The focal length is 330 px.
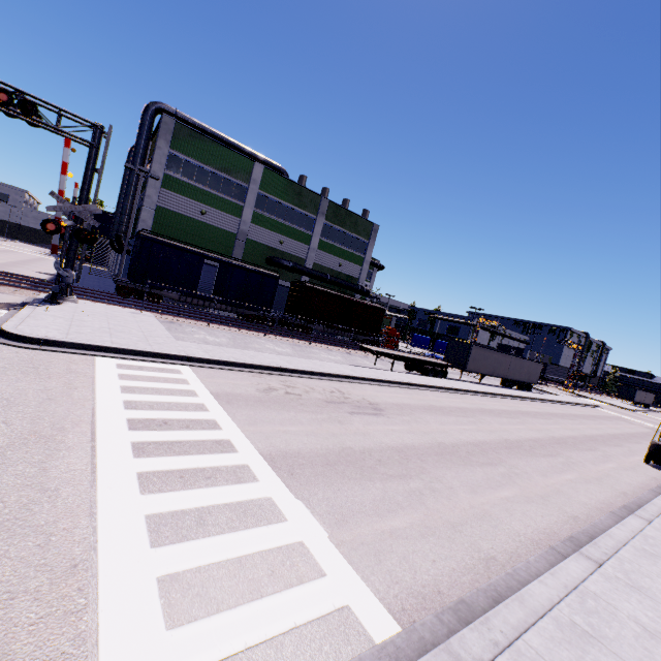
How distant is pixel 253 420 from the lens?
8531 mm

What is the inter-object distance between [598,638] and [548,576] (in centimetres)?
89

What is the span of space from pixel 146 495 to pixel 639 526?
10.3 meters

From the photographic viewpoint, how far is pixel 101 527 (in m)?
4.00

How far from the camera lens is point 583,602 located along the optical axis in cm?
449

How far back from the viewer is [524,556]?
5.68m

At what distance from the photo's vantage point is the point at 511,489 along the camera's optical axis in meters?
8.48

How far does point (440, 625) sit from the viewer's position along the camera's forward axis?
12.4 ft

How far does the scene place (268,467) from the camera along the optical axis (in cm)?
641

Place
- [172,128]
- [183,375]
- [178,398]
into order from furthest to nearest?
[172,128] > [183,375] > [178,398]

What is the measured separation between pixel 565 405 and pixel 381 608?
39.2 m

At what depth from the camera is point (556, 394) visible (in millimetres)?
44188

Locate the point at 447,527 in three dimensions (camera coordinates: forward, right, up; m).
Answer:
(5.96, 2.11, -3.55)

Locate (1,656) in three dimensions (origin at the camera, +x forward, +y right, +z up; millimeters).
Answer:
(2555, -2543, -2519)

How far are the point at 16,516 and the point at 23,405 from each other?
3440 mm

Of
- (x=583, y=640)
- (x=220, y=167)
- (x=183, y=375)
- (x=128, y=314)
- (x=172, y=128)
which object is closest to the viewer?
(x=583, y=640)

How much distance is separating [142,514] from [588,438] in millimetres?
22557

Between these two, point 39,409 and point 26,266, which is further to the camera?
point 26,266

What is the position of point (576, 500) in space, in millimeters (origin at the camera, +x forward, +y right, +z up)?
(8875, 6615, -4562)

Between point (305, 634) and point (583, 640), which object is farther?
point (583, 640)

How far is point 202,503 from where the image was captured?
16.0ft

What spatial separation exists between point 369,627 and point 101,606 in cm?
269

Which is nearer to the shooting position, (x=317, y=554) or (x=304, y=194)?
(x=317, y=554)
